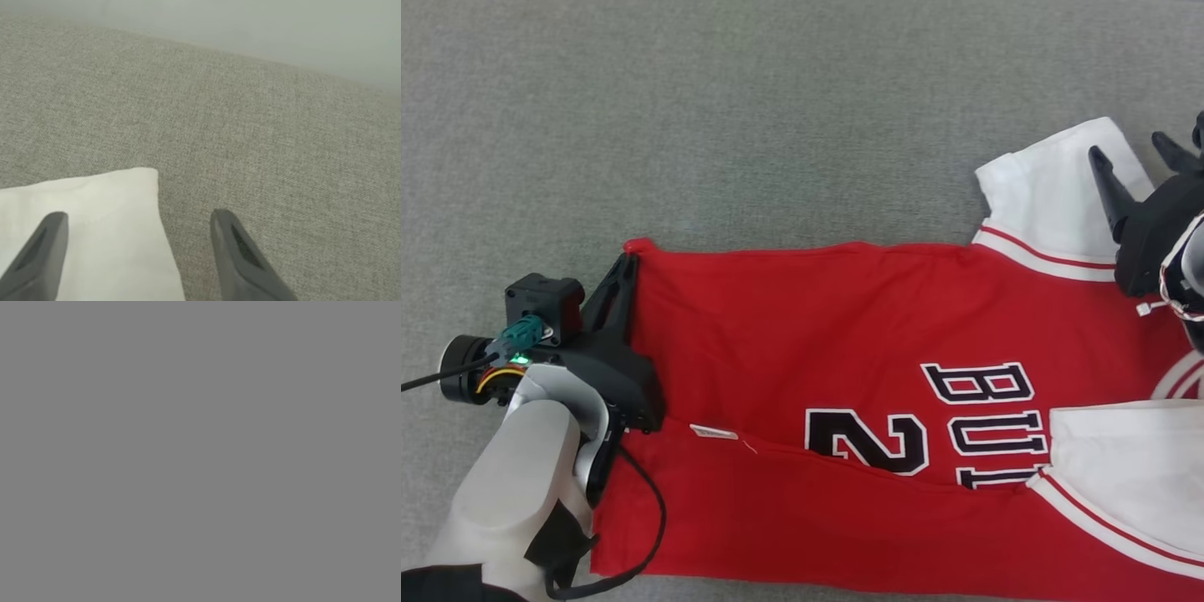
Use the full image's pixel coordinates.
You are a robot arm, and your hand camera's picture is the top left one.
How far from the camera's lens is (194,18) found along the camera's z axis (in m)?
0.357

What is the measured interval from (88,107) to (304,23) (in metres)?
0.244

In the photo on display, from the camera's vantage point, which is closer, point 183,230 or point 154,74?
point 183,230

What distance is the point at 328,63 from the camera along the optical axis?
0.363 metres

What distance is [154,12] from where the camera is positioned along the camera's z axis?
0.359 metres

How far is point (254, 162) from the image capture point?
0.151 metres

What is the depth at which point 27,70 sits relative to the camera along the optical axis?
176 millimetres

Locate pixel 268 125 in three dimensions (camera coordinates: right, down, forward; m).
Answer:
(0.030, -0.010, 0.170)

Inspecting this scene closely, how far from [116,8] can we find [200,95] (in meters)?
0.226

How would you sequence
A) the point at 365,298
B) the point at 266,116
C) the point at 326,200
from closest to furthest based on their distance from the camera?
the point at 365,298 < the point at 326,200 < the point at 266,116

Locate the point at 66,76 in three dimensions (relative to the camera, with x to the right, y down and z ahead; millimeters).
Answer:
(-65, -36, 176)

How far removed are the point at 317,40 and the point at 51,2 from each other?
25.5 cm

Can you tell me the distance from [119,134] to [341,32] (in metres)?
0.260

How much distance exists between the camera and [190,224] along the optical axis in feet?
0.422

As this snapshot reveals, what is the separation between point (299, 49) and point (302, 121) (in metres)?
0.202

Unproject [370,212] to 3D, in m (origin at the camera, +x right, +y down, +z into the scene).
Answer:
(0.063, 0.023, 0.141)

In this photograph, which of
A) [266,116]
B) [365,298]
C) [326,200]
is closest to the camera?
[365,298]

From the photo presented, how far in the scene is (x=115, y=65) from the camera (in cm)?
18.8

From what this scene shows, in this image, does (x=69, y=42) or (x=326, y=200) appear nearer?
(x=326, y=200)

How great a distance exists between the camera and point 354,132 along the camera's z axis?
17.5 centimetres

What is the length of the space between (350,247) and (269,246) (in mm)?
28

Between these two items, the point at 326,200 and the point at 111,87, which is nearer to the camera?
the point at 326,200

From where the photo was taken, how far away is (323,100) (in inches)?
7.54
